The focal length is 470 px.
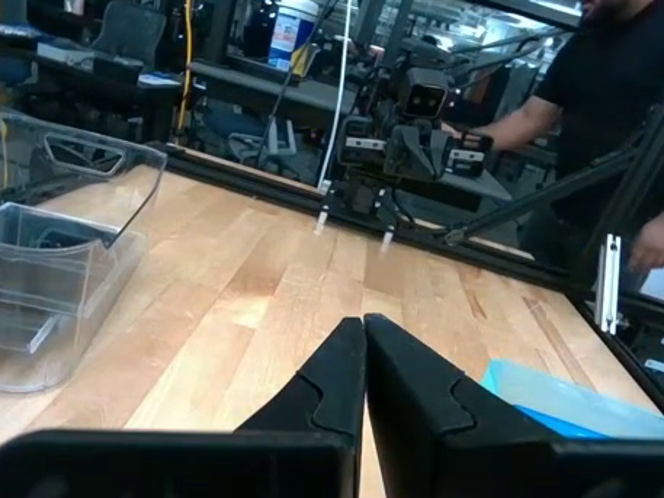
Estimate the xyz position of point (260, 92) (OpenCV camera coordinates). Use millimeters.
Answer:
(-174, -379, 1129)

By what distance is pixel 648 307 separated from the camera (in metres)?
0.809

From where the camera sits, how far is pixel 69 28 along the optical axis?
114.96 inches

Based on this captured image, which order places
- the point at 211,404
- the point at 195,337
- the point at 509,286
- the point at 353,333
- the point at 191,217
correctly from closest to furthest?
the point at 353,333
the point at 211,404
the point at 195,337
the point at 191,217
the point at 509,286

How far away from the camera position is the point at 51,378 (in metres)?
0.303

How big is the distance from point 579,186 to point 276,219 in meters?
0.470

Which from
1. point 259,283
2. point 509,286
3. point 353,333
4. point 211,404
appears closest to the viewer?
point 353,333

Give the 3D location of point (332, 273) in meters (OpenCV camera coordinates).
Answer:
(-0.001, 0.031, 0.590)

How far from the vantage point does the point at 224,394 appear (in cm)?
34.2

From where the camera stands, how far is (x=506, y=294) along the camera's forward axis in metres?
0.706

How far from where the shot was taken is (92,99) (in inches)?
90.88

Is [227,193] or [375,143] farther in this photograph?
[227,193]

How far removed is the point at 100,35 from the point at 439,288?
3.089m

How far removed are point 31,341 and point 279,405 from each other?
0.316m

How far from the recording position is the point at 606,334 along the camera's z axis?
67.2 cm

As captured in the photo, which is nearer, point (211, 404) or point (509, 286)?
point (211, 404)

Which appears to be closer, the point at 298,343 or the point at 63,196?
the point at 298,343

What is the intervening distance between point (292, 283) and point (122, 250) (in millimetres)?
187

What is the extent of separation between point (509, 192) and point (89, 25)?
2.974 m

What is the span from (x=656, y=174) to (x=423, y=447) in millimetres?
840

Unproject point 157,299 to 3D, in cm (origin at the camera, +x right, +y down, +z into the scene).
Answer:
(-16.2, 4.7, 42.5)

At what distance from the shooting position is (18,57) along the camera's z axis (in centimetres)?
208.7

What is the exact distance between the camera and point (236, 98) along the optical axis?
3.754 feet
